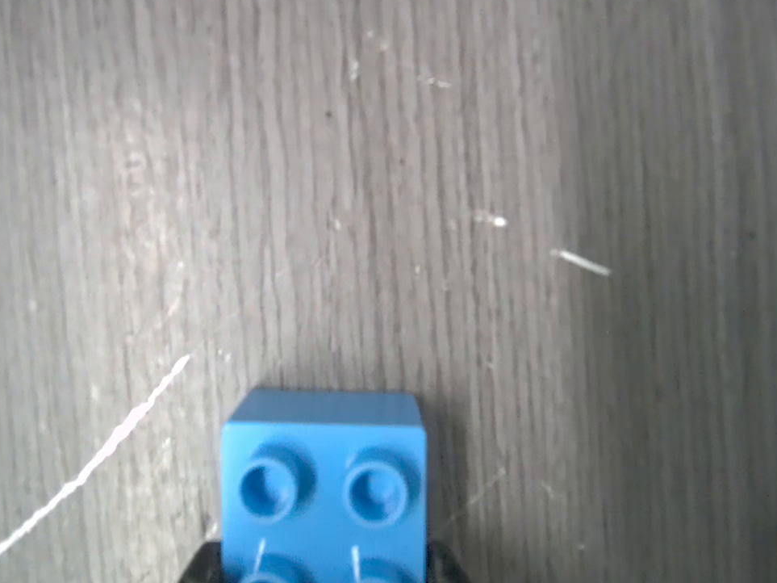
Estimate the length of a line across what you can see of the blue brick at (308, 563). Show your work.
Real span ≈ 3.2 cm
Edges: (222, 563), (425, 563)
Span in the image = 425 − 222 = 203 px
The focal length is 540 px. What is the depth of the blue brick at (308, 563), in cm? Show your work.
Depth = focal length × real span ÷ span in the image = 540 × 3.2 ÷ 203 = 8.5 cm
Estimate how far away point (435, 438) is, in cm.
10.0
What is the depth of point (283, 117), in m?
0.101
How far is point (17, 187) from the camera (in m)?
0.106
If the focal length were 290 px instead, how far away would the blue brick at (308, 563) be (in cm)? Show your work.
Depth = focal length × real span ÷ span in the image = 290 × 3.2 ÷ 203 = 4.6 cm
